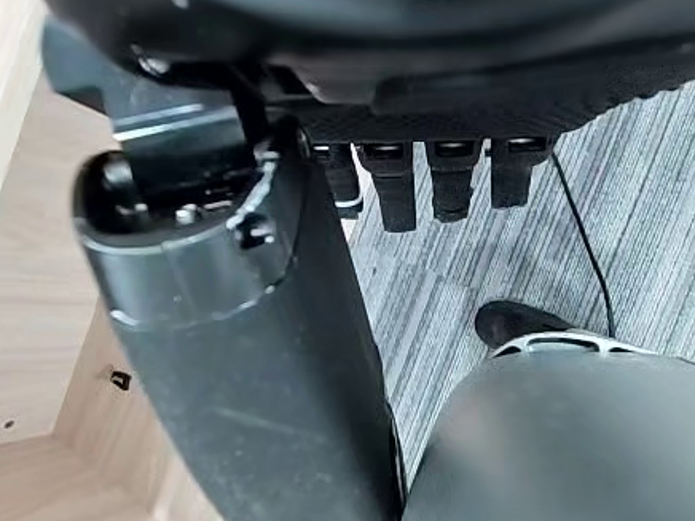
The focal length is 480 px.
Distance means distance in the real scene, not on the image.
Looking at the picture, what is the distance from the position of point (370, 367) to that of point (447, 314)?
1.706 ft

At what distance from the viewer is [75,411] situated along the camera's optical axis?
686 millimetres

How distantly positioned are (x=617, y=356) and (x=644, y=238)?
0.490 meters

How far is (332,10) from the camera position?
0.152 ft

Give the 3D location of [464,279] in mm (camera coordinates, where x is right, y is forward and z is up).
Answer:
(145, 577, -24)

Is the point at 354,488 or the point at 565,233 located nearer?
the point at 354,488

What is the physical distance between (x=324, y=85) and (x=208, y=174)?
0.061ft

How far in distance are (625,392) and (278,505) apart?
0.194 ft

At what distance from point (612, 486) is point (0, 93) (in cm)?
34.9

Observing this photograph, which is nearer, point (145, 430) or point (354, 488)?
point (354, 488)

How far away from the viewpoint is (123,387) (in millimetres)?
652

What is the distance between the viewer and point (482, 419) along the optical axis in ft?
0.266

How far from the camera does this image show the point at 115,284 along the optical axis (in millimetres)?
58

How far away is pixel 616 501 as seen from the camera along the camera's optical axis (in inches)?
2.30

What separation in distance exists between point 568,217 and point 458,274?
0.145m

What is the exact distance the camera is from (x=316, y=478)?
76 mm

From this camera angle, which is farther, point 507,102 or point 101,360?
point 101,360

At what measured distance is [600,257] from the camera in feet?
1.680

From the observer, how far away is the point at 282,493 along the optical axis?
0.076 meters

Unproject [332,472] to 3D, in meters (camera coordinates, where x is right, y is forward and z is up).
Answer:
(-0.002, 0.076, -0.033)

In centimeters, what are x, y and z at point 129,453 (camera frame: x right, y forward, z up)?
(-27.0, 64.1, -24.2)

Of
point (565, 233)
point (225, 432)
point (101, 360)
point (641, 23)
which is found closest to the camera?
point (641, 23)

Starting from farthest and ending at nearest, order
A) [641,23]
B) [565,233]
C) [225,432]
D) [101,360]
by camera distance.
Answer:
[101,360] > [565,233] > [225,432] > [641,23]
